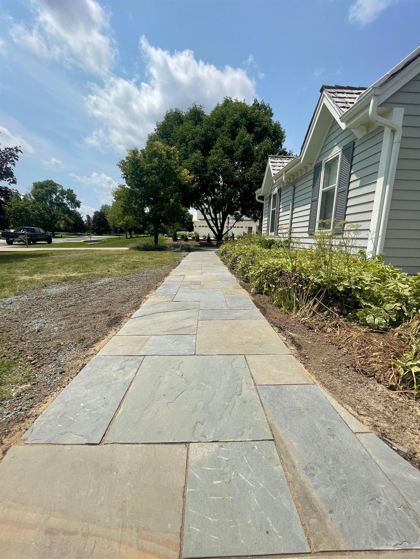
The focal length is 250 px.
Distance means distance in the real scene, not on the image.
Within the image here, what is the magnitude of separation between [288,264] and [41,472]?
361 cm

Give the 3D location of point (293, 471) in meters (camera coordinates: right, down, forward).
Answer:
(0.43, 0.99, 1.27)

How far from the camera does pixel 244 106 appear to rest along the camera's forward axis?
17828mm

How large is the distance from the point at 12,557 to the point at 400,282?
3615 millimetres

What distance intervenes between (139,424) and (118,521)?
1.74 feet

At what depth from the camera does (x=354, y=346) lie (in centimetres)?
247

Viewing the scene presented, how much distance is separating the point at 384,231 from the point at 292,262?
1.59 m

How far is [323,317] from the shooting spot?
3.15 meters

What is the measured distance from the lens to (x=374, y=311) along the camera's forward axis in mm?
2699

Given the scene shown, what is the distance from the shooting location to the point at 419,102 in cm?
372

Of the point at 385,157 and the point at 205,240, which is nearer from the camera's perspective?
the point at 385,157

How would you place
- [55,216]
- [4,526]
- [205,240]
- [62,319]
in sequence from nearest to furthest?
[4,526] < [62,319] < [205,240] < [55,216]

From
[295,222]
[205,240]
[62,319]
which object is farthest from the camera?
[205,240]

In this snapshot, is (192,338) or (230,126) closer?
(192,338)

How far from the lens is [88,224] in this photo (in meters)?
65.1

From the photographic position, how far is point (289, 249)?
5.67m

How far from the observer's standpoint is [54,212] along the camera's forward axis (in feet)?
144

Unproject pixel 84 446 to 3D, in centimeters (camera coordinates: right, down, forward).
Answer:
(-72, 96, 141)

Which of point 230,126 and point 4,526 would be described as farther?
point 230,126

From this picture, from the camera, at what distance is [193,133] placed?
59.6ft

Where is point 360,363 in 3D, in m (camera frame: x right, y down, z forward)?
(1.36, 0.76, 2.22)

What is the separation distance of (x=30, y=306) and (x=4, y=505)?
360cm

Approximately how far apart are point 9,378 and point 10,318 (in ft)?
6.01
